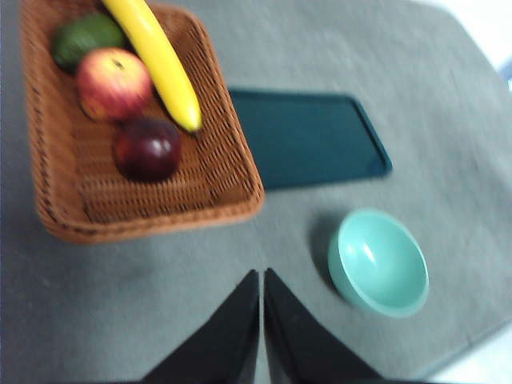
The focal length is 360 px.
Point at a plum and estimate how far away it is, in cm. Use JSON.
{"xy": [148, 149], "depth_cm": 33.6}
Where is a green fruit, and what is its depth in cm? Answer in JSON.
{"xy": [86, 36], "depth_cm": 37.2}
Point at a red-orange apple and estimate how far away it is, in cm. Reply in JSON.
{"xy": [113, 82], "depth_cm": 34.4}
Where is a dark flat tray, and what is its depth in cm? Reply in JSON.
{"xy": [308, 136], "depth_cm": 52.8}
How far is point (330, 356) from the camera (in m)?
0.07
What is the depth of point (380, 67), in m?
0.72
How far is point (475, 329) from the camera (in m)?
0.49
